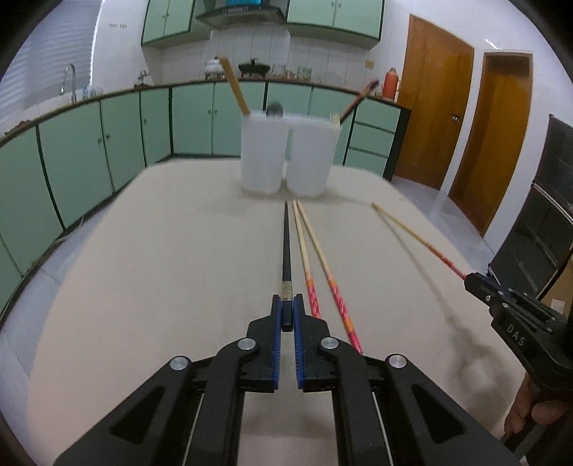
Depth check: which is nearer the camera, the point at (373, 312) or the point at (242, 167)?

point at (373, 312)

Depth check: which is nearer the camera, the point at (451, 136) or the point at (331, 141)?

point at (331, 141)

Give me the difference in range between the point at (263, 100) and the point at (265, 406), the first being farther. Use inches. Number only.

55.1

